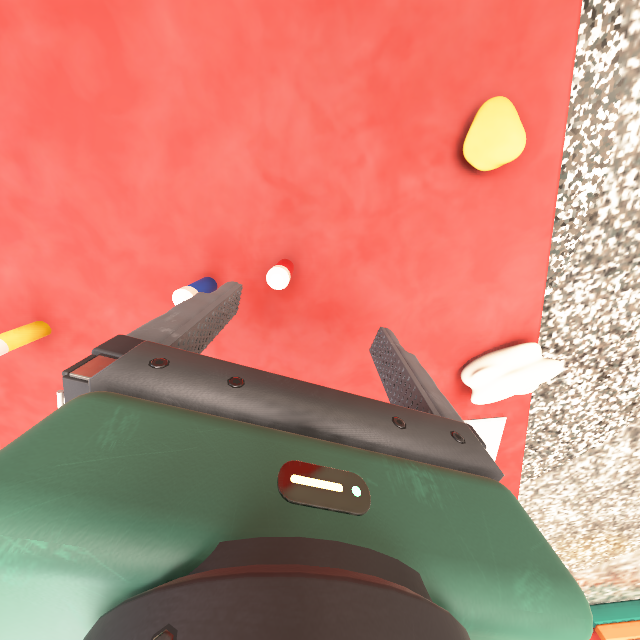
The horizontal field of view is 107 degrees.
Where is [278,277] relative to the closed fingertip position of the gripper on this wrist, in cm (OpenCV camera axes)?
(-2.5, -3.4, 0.1)

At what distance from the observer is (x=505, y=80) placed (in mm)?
184

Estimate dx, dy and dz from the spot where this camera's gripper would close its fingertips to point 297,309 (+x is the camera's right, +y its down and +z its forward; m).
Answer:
(-0.017, -0.011, 0.071)

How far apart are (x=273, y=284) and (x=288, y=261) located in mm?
48

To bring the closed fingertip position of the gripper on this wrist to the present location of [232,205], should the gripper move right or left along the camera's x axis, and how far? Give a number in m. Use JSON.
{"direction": "left", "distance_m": 0.073}

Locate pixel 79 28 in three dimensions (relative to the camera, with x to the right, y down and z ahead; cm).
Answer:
(-17.5, -21.2, 17.0)

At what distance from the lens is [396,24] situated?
171 mm

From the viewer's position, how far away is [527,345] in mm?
258

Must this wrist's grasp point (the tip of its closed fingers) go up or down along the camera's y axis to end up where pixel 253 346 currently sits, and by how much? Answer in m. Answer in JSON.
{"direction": "down", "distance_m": 0.031}

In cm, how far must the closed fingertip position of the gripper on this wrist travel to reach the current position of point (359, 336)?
10.2

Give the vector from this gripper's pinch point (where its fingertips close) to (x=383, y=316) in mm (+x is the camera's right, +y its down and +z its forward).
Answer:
(79, -3, 75)

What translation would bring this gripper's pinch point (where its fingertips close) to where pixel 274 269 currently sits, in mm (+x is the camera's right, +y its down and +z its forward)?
(-29, -40, 2)

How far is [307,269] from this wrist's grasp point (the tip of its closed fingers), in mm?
75

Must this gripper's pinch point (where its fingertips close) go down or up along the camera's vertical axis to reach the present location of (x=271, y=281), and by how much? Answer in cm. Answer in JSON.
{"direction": "up", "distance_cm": 3.1}

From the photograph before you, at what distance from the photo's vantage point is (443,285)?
24.7 centimetres

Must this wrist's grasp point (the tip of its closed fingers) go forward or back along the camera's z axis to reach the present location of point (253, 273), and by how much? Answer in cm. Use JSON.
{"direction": "forward", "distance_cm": 5.5}

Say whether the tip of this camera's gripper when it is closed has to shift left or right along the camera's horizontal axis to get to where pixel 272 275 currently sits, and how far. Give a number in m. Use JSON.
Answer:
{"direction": "left", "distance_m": 0.030}

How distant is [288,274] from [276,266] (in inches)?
0.46

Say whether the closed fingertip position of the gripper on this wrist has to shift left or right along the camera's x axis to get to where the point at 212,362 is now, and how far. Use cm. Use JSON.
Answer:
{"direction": "left", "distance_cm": 2.4}
